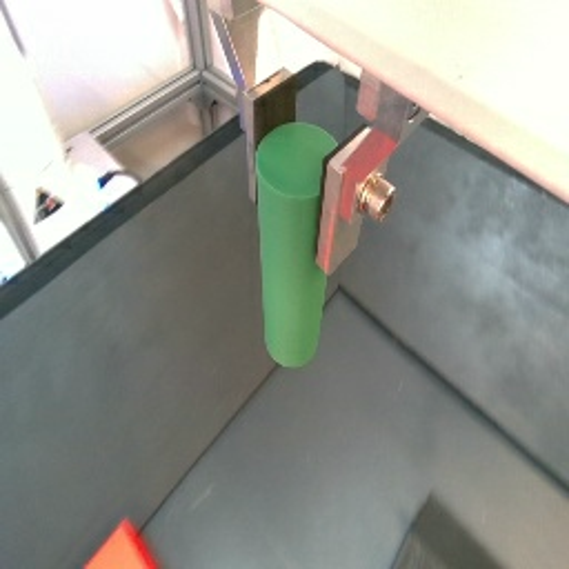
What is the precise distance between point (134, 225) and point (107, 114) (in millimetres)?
545

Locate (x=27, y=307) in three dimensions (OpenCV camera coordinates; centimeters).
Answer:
(-22.4, 1.4, 30.9)

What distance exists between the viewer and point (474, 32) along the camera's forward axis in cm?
6.5

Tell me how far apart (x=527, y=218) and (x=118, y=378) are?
1.544 ft

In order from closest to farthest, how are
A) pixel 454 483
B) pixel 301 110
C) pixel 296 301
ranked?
pixel 296 301 < pixel 454 483 < pixel 301 110

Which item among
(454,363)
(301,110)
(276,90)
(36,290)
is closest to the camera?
(276,90)

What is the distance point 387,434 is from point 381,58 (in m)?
0.397

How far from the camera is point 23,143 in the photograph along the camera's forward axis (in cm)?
39.4

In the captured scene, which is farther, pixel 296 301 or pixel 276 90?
pixel 296 301

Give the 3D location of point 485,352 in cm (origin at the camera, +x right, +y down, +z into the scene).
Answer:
(25.1, 5.9, 41.7)

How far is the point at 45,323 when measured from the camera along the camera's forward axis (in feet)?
1.037

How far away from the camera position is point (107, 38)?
0.759 metres

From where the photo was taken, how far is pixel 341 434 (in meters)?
0.417

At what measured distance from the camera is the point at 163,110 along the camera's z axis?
2.730 feet

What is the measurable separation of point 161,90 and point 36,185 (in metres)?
0.486

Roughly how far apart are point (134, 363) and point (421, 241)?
1.201 feet

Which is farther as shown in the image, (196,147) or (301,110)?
(301,110)

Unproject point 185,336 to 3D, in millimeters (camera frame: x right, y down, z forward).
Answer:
(-102, 41, 387)

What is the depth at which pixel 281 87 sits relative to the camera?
0.133 metres

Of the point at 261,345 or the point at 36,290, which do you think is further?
the point at 261,345

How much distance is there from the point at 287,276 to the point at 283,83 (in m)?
0.057

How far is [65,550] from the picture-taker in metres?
0.327

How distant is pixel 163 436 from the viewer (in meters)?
0.375
